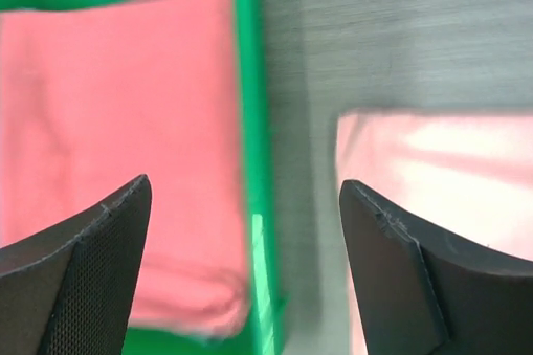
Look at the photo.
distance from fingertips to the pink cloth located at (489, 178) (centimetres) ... 18.9
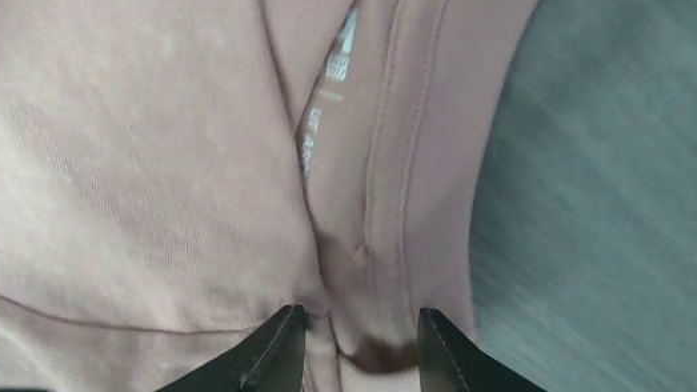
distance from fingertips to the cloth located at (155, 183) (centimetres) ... 6.5
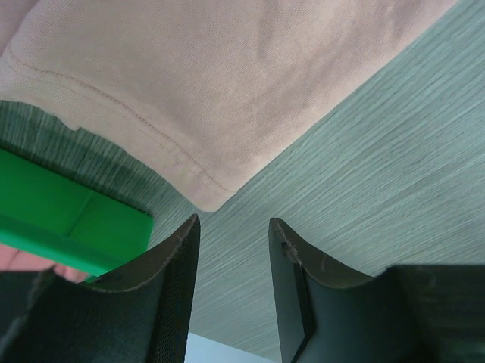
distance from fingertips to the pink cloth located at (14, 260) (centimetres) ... 18.0
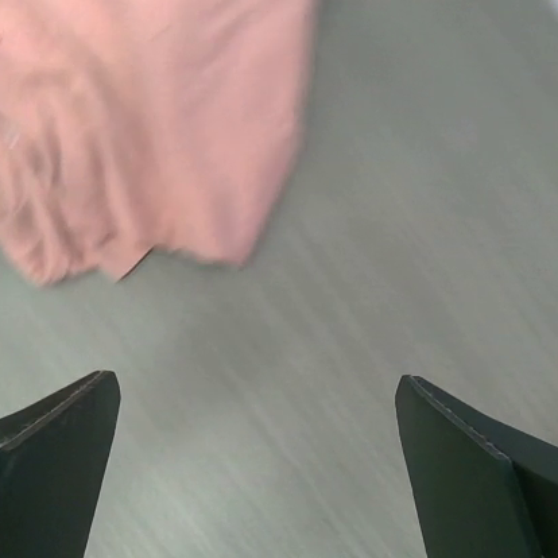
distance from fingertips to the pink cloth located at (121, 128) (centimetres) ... 26.5
